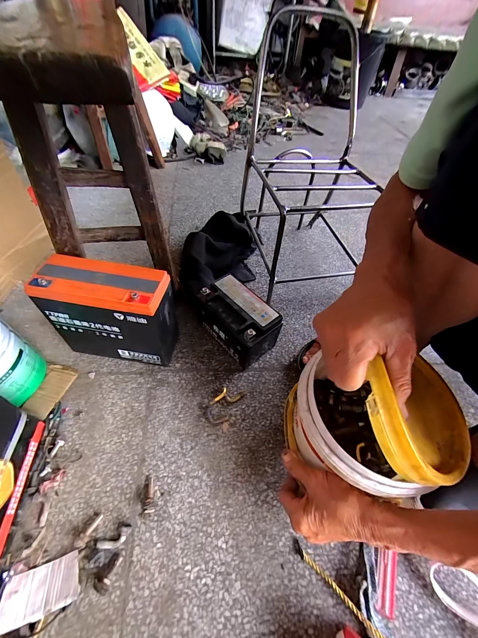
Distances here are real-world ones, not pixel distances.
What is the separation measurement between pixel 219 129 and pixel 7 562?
52.92 inches

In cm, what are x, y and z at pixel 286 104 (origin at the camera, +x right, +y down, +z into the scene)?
(28.1, -126.5, 152.5)

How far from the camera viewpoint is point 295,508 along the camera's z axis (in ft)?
0.983

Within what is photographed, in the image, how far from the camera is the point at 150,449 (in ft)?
1.283

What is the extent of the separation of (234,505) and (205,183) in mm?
936

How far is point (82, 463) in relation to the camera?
1.222ft

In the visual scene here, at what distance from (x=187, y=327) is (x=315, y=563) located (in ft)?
1.346

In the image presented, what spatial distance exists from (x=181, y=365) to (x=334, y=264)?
19.27 inches

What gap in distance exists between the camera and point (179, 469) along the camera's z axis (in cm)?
37.8

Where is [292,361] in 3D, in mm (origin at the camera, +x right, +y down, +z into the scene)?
(104, 82, 503)

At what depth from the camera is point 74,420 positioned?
1.333ft

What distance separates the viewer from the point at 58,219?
36.3 centimetres

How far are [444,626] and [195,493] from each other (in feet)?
1.070

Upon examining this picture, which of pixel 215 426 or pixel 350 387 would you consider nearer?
pixel 350 387

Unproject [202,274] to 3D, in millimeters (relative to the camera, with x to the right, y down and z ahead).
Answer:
(-79, -95, 552)

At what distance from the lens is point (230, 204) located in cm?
86.7

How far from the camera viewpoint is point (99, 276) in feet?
1.218

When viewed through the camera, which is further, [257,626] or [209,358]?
[209,358]

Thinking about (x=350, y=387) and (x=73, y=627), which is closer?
(x=350, y=387)

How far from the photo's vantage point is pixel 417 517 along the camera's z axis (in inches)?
9.73

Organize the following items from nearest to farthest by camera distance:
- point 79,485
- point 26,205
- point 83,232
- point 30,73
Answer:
1. point 30,73
2. point 79,485
3. point 83,232
4. point 26,205

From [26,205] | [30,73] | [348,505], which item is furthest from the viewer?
[26,205]

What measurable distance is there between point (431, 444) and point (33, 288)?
501 millimetres
